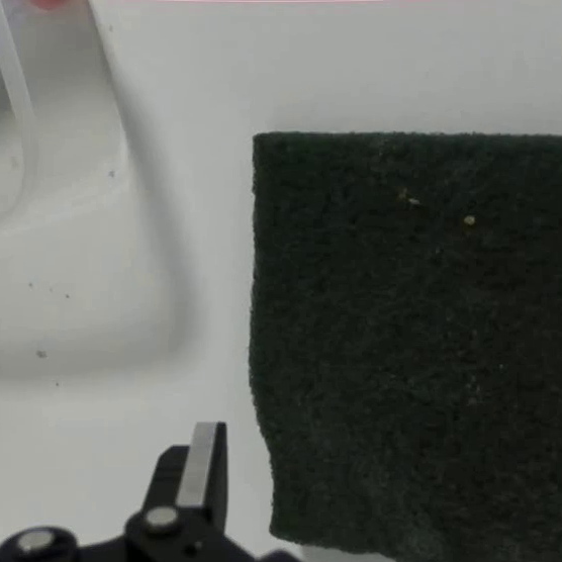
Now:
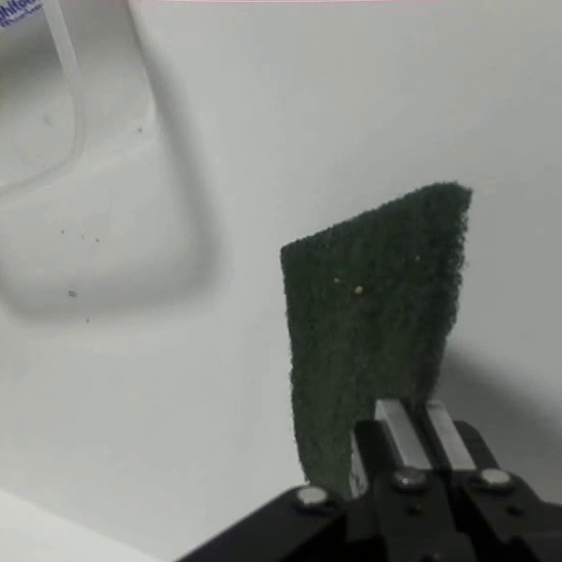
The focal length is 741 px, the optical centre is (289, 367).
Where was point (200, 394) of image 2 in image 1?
hidden
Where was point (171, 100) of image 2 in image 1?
[144, 139]
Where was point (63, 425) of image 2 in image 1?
[31, 496]
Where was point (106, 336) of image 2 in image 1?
[76, 400]
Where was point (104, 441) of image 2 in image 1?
[74, 517]
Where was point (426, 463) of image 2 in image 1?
on the gripper
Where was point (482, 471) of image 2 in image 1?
on the gripper
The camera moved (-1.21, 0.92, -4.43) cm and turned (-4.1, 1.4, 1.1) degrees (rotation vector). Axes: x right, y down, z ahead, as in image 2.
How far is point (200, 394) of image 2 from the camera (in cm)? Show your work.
Same point in image 1: hidden, so can't triangulate
Estimated depth ≈ 37.0 cm
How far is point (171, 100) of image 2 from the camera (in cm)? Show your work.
Same point in image 1: (144, 139)
Lens distortion: small
Without the rotation = (144, 139) rotated by (4.1, -1.4, -1.1) degrees = (116, 81)
Shift in x = 116 − 171 = -55 px
Pixels from centre = 116 − 289 = -173 px
Depth = (focal length × move right − pixels from centre × move ahead) / shift = (741 × (-1.21) − (-173) × (-4.43)) / (-55) = (-896.61 − 766.39) / (-55) = -1663 / (-55) = 30.2 cm
